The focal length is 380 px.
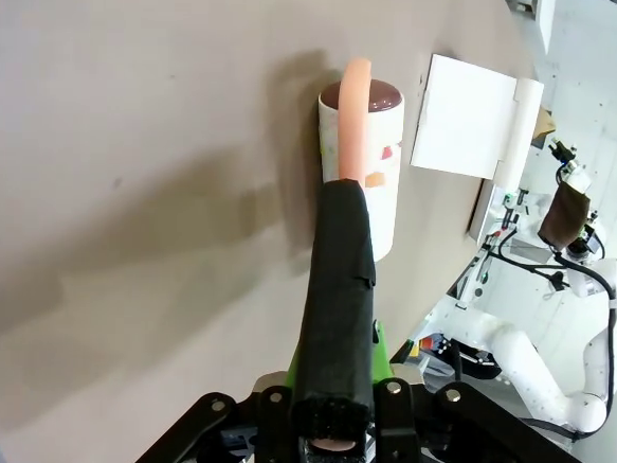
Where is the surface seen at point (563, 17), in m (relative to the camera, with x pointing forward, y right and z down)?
(2.622, 2.373, -2.062)

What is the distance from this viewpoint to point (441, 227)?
0.536m

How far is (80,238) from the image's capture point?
11.5 centimetres

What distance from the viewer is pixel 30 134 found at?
88 millimetres

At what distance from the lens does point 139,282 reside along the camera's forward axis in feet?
0.468

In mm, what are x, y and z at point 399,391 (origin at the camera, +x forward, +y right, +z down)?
(102, 26, 46)

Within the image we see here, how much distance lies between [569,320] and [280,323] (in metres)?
4.292

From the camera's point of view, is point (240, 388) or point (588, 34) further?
point (588, 34)

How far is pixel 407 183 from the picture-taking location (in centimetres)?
35.1

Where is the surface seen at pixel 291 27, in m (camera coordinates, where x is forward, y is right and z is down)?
(0.157, -0.008, -0.093)

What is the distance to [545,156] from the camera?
2969 millimetres

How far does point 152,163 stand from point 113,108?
0.087 ft

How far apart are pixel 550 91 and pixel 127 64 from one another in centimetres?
390.8

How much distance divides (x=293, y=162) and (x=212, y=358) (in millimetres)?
116

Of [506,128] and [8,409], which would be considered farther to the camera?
[506,128]

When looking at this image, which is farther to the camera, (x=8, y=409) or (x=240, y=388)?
(x=240, y=388)

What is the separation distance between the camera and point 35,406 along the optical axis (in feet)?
0.368

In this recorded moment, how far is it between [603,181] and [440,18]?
3.735 m

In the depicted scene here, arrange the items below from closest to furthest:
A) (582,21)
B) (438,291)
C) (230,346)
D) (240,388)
1. (230,346)
2. (240,388)
3. (438,291)
4. (582,21)

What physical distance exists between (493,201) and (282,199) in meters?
0.878

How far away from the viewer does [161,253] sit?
148 mm

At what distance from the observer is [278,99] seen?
170mm

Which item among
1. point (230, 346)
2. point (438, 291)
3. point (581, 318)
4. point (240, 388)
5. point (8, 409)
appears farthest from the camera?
point (581, 318)
